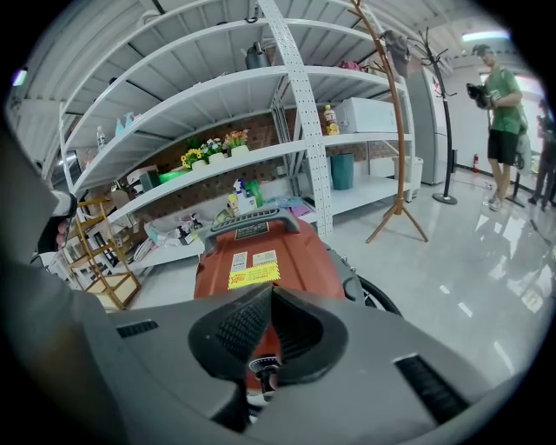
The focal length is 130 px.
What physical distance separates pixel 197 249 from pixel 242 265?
0.774 meters

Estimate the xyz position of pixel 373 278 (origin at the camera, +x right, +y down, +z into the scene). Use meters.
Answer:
(0.439, 0.245, 0.482)

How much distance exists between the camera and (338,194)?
0.972 metres

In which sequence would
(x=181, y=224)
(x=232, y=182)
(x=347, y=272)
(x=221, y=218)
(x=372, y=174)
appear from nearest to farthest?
(x=347, y=272), (x=221, y=218), (x=181, y=224), (x=232, y=182), (x=372, y=174)

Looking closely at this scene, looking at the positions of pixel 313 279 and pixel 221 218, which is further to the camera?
pixel 221 218

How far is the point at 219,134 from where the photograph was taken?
103.7cm

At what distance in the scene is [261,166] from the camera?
1235 millimetres

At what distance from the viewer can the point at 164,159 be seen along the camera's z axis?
102.5cm

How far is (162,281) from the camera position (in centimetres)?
80.7

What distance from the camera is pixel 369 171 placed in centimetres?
132.2

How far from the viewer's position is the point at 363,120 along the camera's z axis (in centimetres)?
64.8

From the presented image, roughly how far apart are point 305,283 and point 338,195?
96.6 centimetres

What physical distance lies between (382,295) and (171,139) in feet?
5.728

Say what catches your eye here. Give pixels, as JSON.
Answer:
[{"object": "small round black control", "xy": [264, 366]}]

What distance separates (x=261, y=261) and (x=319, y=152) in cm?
68.5

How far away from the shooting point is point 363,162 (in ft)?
4.369

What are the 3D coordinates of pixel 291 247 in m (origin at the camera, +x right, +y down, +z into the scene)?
(0.021, 0.032, 0.175)

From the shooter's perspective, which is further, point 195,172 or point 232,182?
point 232,182
